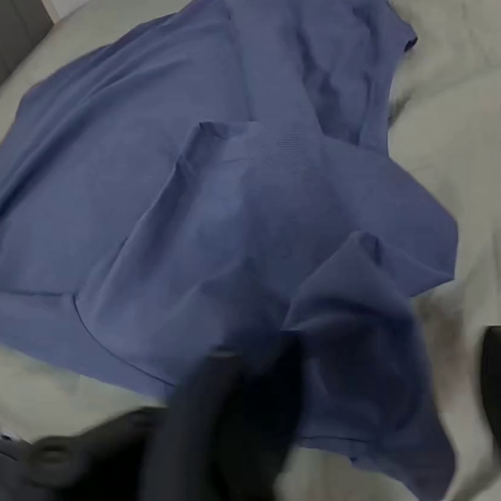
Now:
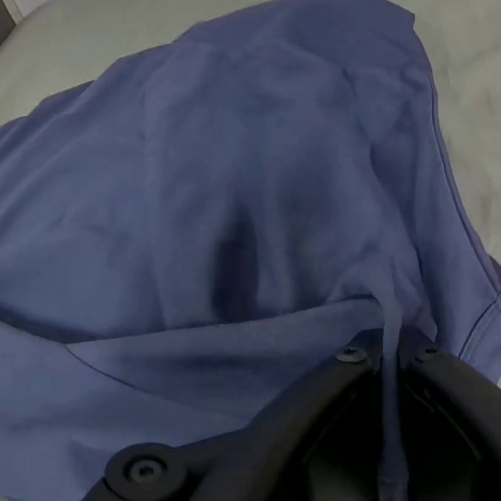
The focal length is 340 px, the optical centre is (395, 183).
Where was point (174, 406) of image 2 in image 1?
[242, 98]
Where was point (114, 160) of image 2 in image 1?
[207, 31]
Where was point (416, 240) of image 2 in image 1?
[372, 24]
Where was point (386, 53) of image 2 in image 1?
out of view
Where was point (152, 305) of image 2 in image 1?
[235, 69]
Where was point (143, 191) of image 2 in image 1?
[229, 36]
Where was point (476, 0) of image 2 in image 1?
out of view
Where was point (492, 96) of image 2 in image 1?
out of view
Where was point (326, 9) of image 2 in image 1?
out of view
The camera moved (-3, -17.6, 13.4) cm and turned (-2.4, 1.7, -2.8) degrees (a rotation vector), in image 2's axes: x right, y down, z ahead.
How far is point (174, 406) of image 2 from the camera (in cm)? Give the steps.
Match in image 1: (242, 98)
Lens distortion: too large to triangulate
Depth ≈ 10.3 cm
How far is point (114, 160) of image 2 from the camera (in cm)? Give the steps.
Match in image 1: (207, 31)
Lens distortion: too large to triangulate
Depth ≈ 16.7 cm
